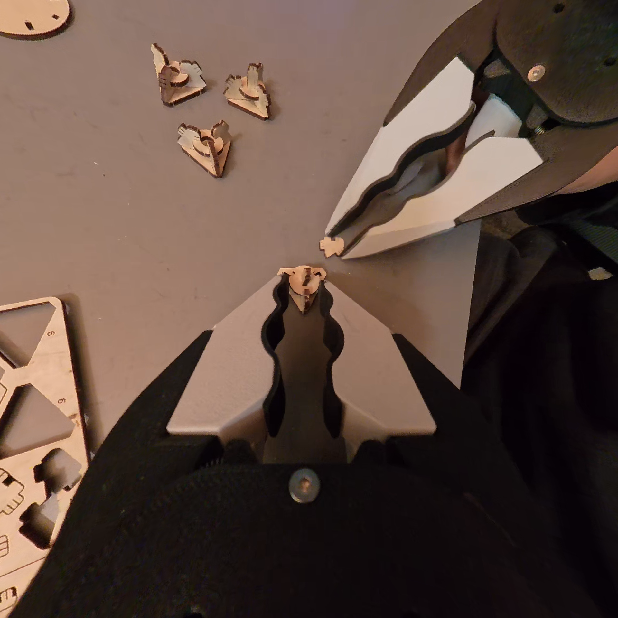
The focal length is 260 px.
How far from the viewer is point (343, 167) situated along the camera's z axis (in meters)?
0.19

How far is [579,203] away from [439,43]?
157mm

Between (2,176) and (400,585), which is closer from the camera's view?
(400,585)

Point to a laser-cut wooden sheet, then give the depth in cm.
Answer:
[33, 401], 11.3 cm

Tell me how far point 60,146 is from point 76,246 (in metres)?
0.06

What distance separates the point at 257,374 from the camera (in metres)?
0.08

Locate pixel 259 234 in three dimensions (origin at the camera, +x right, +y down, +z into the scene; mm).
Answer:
(-30, -46, 160)

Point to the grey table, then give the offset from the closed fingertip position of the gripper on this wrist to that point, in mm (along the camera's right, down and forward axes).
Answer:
(134, 234), offset (-95, -26, -11)

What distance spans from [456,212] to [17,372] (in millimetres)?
212

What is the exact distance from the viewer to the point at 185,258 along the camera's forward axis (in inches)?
5.71

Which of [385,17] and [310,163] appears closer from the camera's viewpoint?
[310,163]

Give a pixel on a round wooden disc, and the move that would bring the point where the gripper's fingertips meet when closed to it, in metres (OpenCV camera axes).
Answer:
[30, 16], offset (-0.165, -0.158, 0.001)

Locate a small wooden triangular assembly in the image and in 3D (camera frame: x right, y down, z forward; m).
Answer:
(301, 282), at (-0.005, -0.015, 0.151)

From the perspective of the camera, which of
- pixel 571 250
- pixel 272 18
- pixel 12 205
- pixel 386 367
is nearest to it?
pixel 386 367

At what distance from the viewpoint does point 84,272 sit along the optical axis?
0.429ft

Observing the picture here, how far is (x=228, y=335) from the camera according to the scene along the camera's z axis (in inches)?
3.69

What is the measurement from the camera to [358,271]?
17.1 centimetres

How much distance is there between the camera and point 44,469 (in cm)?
10.9

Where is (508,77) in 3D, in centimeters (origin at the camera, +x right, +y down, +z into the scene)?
(9.1, -10.6, 11.8)

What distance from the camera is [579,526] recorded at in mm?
161

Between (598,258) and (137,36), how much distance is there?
20.99 inches
